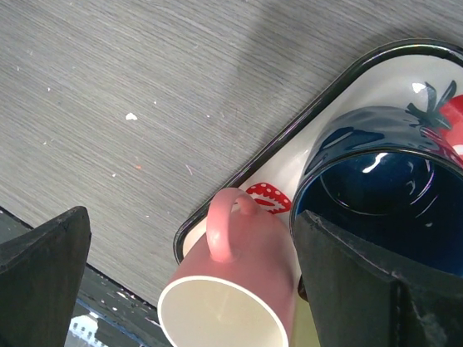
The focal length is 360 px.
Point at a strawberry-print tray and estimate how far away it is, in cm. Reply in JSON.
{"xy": [404, 75], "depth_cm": 21.4}
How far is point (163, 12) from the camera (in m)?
0.255
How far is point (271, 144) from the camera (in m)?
0.254
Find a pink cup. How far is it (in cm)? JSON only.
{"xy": [225, 264], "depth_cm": 20.9}
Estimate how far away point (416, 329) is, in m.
0.066
